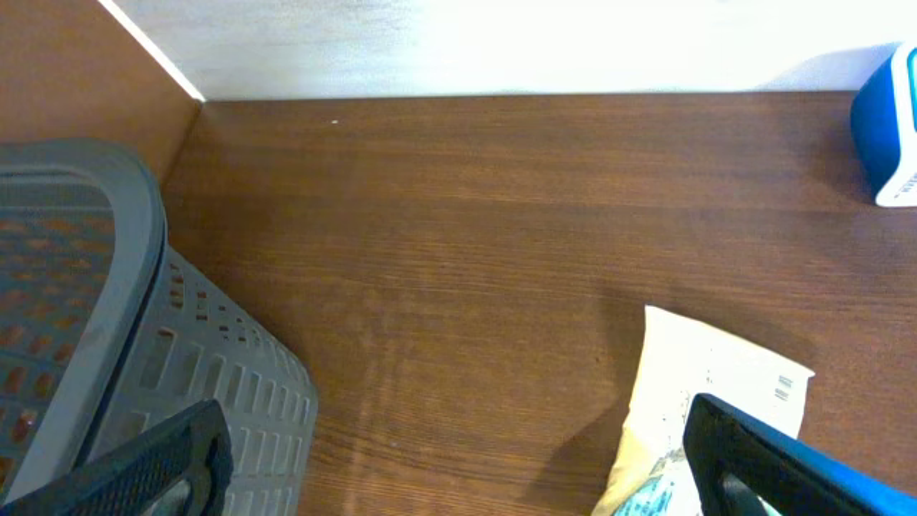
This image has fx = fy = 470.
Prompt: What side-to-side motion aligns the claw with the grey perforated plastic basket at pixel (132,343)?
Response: left: 12.5 cm

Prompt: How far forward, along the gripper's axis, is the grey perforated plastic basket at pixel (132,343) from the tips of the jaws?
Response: approx. 7.4 cm

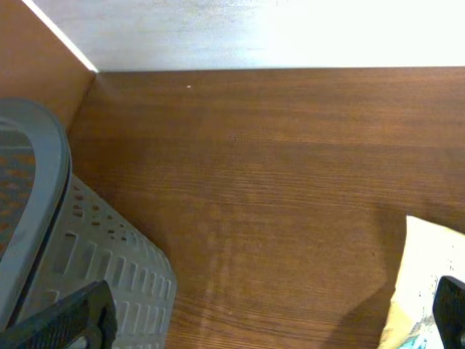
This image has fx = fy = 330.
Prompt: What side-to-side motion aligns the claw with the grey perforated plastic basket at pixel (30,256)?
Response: left: 12.7 cm

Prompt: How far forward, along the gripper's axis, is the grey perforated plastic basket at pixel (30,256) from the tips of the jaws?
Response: approx. 6.2 cm

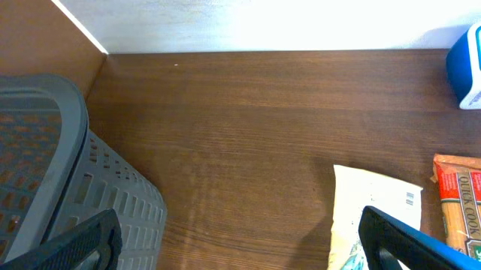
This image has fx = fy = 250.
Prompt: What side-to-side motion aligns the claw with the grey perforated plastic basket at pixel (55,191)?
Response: left: 12.7 cm

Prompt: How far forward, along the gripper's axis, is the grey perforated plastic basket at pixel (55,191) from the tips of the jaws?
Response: approx. 6.1 cm

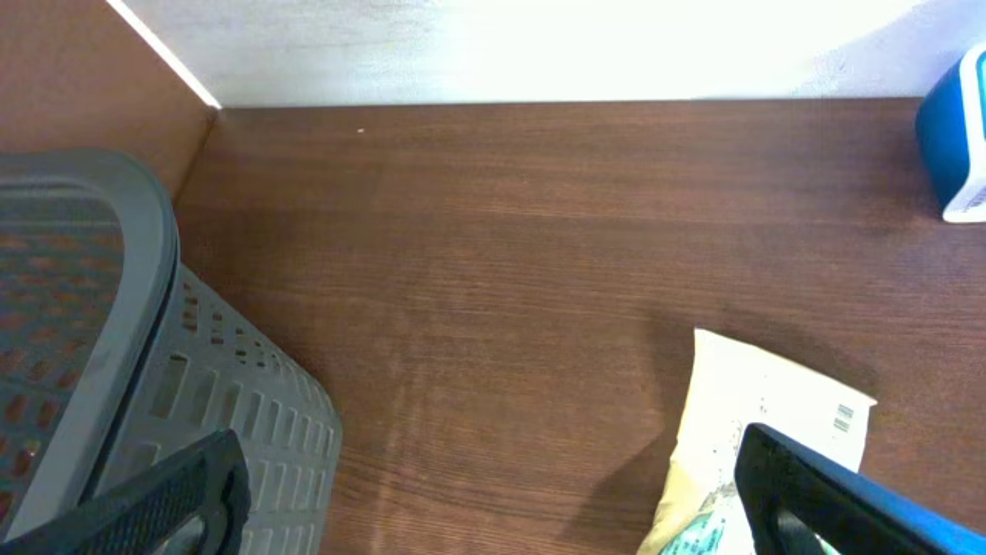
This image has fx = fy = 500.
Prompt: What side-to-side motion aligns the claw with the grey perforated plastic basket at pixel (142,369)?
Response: left: 12.5 cm

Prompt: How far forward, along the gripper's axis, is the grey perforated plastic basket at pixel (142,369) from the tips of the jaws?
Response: approx. 7.3 cm

